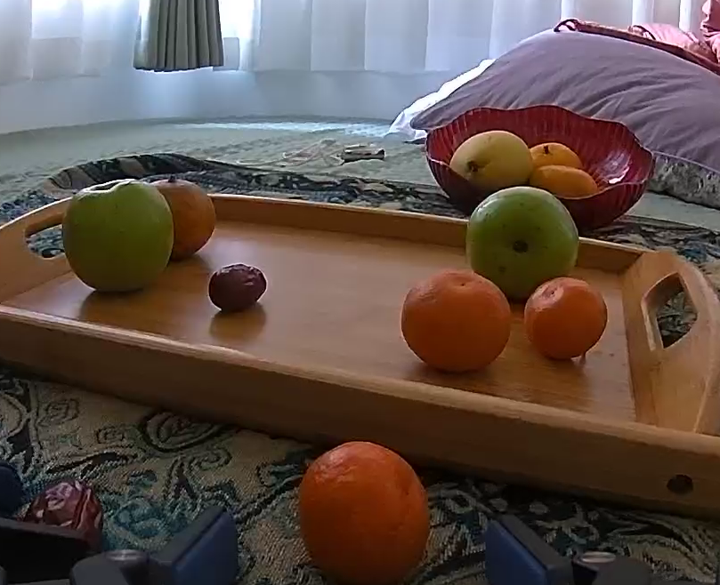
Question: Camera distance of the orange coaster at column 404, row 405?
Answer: I can't find the orange coaster in this picture.

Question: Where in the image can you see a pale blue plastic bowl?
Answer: I can't find the pale blue plastic bowl in this picture.

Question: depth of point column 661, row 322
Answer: Approximately 32.7 centimeters.

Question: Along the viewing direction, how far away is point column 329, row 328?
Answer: 28.7 centimeters from the camera.

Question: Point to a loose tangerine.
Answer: column 365, row 515

